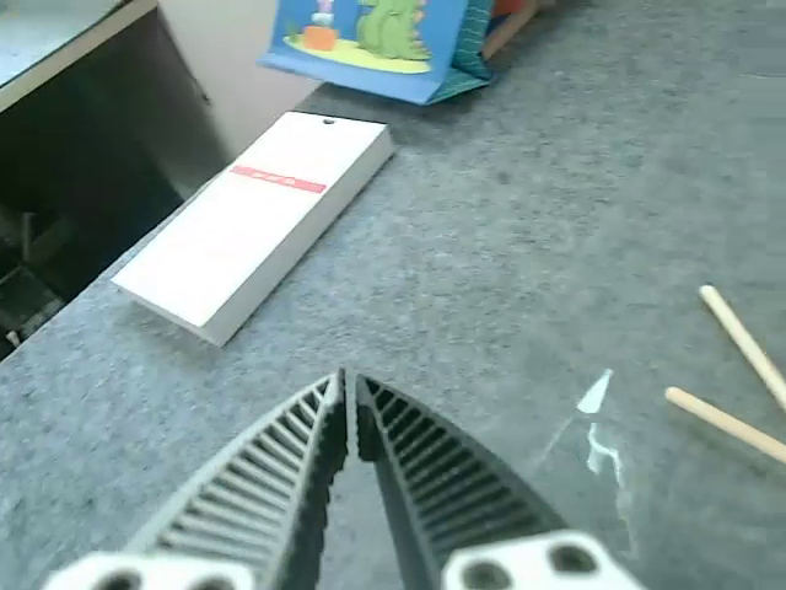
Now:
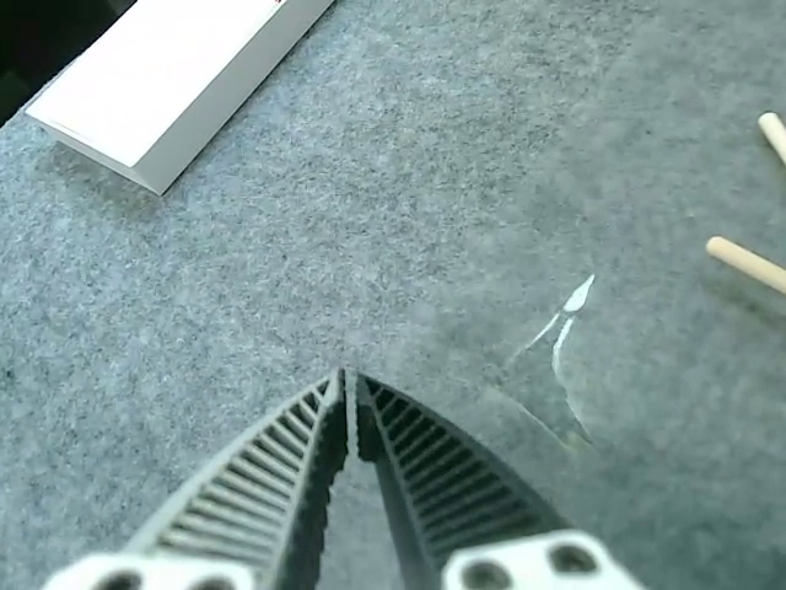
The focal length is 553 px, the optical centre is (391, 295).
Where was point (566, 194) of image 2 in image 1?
[553, 349]
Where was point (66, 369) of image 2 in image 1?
[140, 498]
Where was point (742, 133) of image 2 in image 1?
[688, 300]
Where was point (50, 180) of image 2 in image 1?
[127, 333]
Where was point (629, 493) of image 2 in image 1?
out of view
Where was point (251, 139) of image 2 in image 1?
[295, 301]
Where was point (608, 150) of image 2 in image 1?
[584, 313]
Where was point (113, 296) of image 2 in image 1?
[180, 434]
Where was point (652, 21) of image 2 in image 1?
[612, 209]
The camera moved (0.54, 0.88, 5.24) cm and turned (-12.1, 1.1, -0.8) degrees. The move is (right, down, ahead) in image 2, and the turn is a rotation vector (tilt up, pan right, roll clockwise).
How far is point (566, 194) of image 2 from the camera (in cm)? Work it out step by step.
Same point in image 1: (553, 349)
Lens distortion: small
Without the rotation = (553, 349) rotated by (12.1, -1.1, 0.8) degrees = (542, 234)
Parallax in y = 234 - 194 = 40 px
Pixels from centre = 234 - 295 = -61 px
Depth = (focal length * move down - pixels from centre * move ahead) / parallax = (553 * 0.88 - (-61) * 5.24) / 40 = (486.64 - (-319.64)) / 40 = 806.28 / 40 = 20.2 cm
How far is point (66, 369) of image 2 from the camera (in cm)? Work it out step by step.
Same point in image 1: (140, 498)
Lens distortion: small
Without the rotation = (140, 498) rotated by (12.1, -1.1, 0.8) degrees = (139, 371)
Parallax in x = 139 - 66 = 73 px
Pixels from centre = 139 - 391 = -252 px
Depth = (focal length * move right - pixels from centre * move ahead) / parallax = (553 * 0.54 - (-252) * 5.24) / 73 = (298.62 - (-1320.48)) / 73 = 1619.1 / 73 = 22.2 cm
